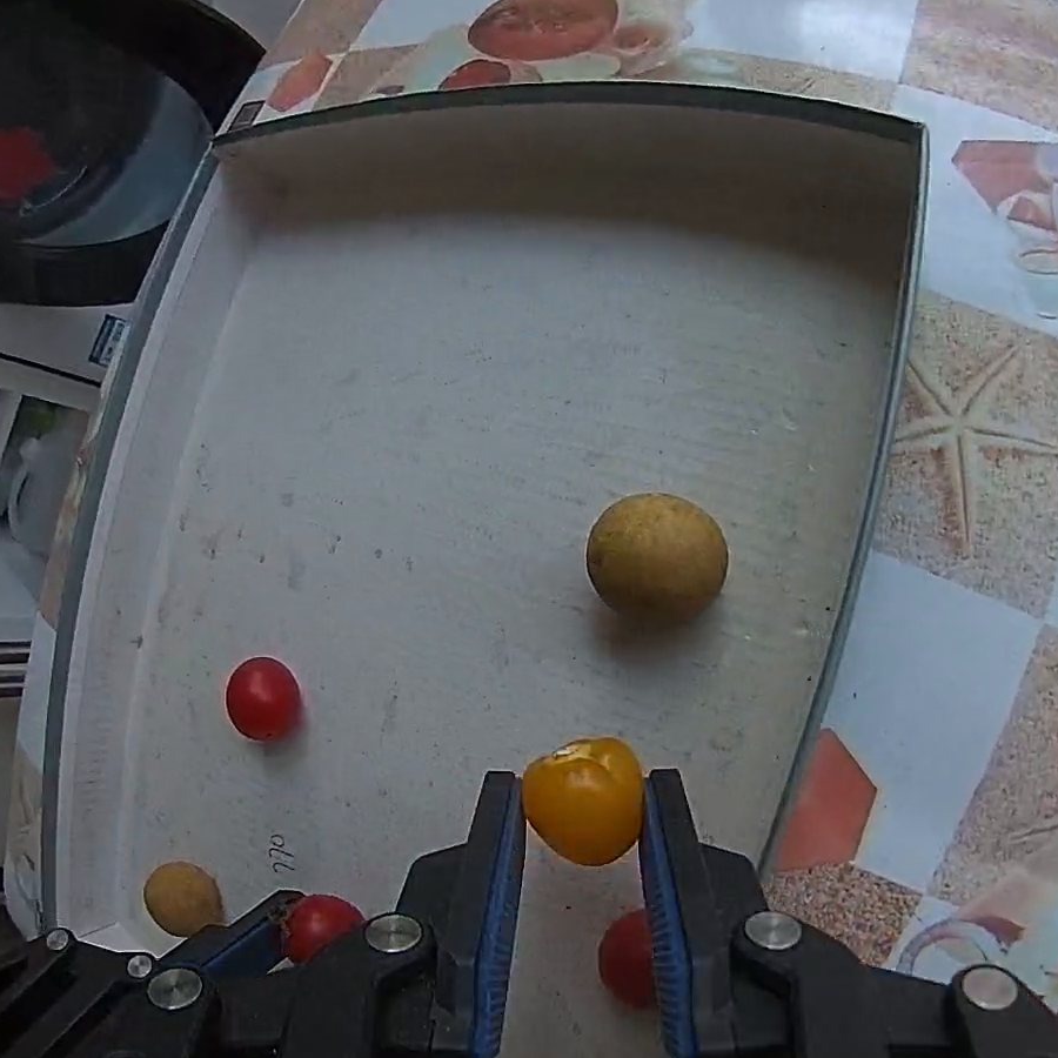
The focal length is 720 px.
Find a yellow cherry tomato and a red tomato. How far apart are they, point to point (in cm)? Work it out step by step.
Yellow cherry tomato: at (578, 789), depth ≈ 11.5 cm
Red tomato: at (265, 694), depth ≈ 17.2 cm
Gap in the image plane ≈ 8.0 cm
Depth gap = 17.2 - 11.5 = 5.7 cm
Total distance = √(gap in the image plane² + depth gap²) = √(8.0² + 5.7²) = 9.8 cm
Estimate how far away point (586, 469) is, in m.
0.164
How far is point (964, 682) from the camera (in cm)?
13.7
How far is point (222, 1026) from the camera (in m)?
0.066
